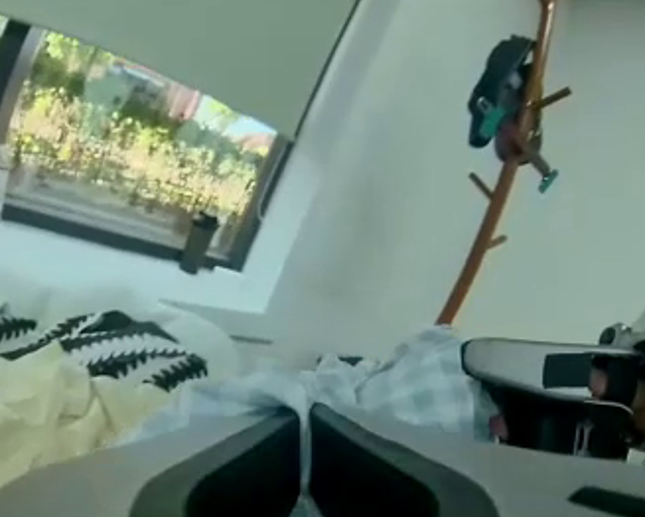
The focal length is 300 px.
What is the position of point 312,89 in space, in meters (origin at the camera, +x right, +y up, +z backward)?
(-0.024, 0.566, -0.920)

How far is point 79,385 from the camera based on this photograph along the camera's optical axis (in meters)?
0.305

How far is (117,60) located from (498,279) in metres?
1.705

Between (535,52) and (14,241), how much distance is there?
4.385 feet

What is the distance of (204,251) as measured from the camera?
935 mm

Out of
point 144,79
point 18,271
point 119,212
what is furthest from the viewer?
point 119,212

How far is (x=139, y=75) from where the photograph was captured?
0.711 meters

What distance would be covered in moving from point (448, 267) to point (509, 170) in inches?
35.01

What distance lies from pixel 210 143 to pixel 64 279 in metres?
0.643

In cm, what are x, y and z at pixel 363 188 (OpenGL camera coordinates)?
(13.7, 22.9, -96.2)

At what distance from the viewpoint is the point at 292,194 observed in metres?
0.936

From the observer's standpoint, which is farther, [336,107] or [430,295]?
[430,295]

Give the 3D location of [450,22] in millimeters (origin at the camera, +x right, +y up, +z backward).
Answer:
(496, 869, -907)

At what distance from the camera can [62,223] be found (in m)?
0.693

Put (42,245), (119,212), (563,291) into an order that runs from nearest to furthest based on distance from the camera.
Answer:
(42,245) → (119,212) → (563,291)

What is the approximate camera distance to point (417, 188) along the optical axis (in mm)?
1104

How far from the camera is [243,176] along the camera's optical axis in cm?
104.2

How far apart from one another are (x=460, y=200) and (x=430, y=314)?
22.76 inches

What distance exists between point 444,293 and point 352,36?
1209 mm

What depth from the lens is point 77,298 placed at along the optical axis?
467 mm

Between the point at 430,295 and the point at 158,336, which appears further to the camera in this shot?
the point at 430,295

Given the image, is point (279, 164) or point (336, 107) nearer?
point (336, 107)

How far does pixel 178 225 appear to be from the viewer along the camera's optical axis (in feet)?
3.215
